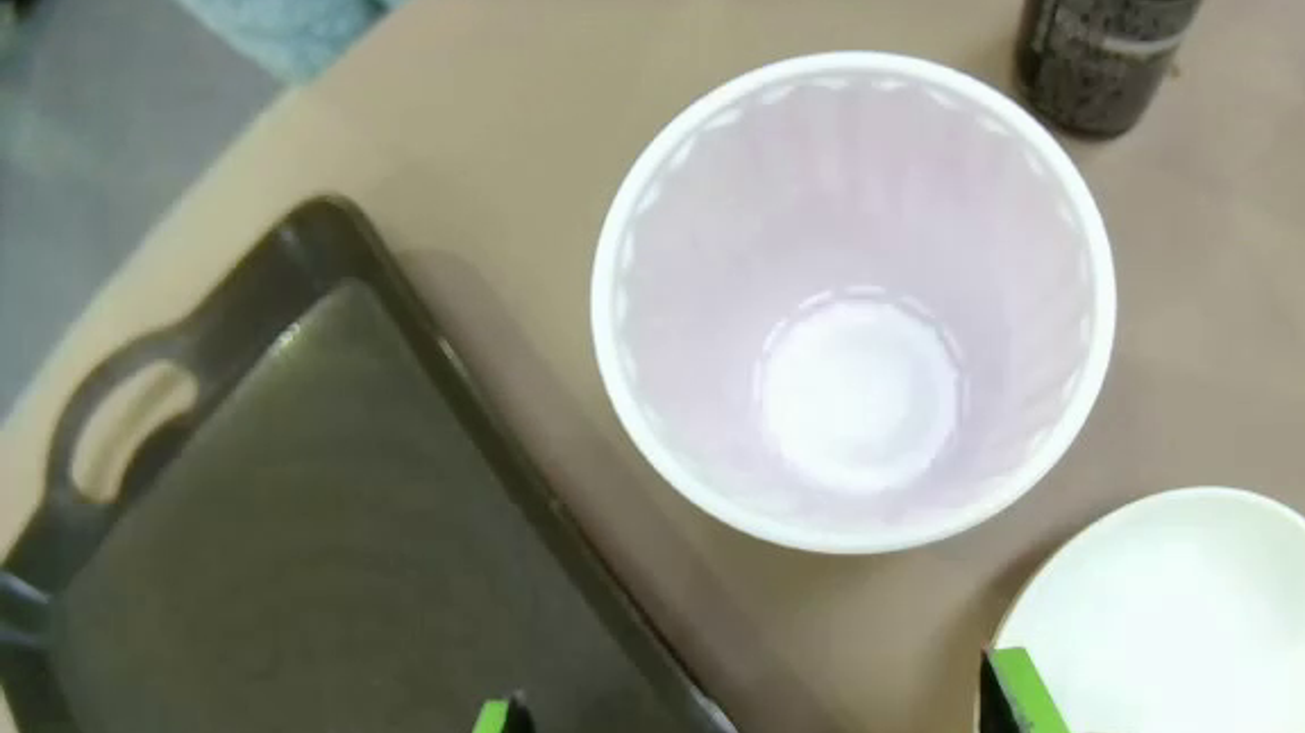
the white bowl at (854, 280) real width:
3.7 inches
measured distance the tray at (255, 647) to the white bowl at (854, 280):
9.7 inches
